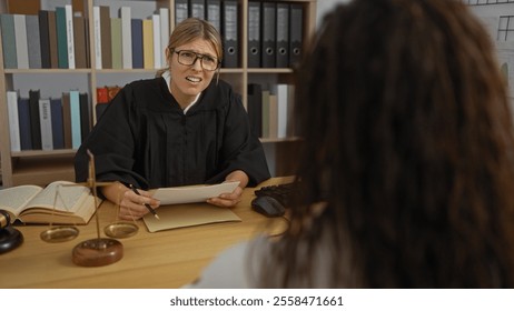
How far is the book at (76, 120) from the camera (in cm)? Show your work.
Edge pixels: (74, 90), (77, 149)
Physical size ≈ 26.7 cm
Size in the image = √((77 − 74)² + (149 − 90)²) = 59 px
Focal length ≈ 490 px
Distance from the camera = focal length × physical size / size in the image = 490 × 26.7 / 59 = 221.7 cm
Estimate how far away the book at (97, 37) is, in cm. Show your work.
Edge pixels: (96, 5), (98, 69)
Physical size ≈ 28.0 cm
Size in the image = √((98 − 96)² + (69 − 5)²) = 64 px
Distance from the camera = focal length × physical size / size in the image = 490 × 28.0 / 64 = 214.4 cm
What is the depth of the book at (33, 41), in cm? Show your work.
Edge pixels: (31, 15), (36, 68)
Physical size ≈ 23.2 cm
Size in the image = √((36 − 31)² + (68 − 15)²) = 53 px
Distance from the camera = focal length × physical size / size in the image = 490 × 23.2 / 53 = 214.5 cm
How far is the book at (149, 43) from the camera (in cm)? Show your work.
Edge pixels: (147, 19), (149, 69)
Physical size ≈ 23.5 cm
Size in the image = √((149 − 147)² + (69 − 19)²) = 50 px
Distance from the camera = focal length × physical size / size in the image = 490 × 23.5 / 50 = 230.3 cm
